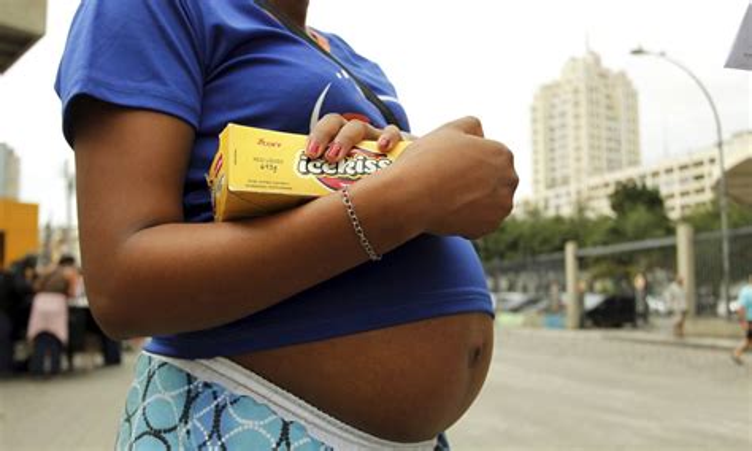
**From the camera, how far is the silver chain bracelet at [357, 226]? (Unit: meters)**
0.864

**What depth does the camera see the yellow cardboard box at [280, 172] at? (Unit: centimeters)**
85.7

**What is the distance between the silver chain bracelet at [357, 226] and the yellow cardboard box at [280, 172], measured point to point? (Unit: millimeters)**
72

